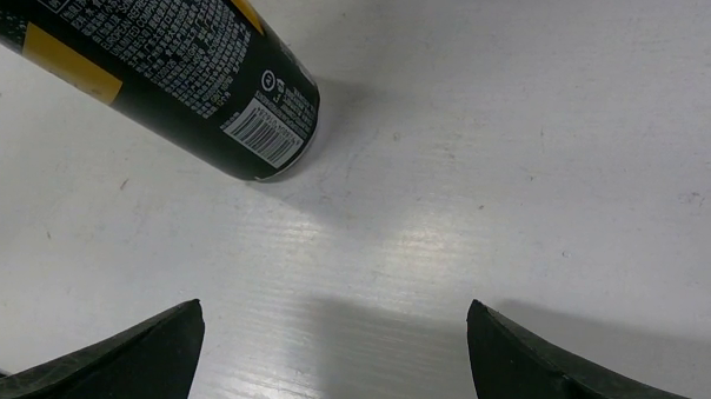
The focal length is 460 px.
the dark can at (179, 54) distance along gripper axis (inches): 1.9
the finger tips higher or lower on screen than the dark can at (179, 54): lower
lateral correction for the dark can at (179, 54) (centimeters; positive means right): -4.4
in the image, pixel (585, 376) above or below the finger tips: below
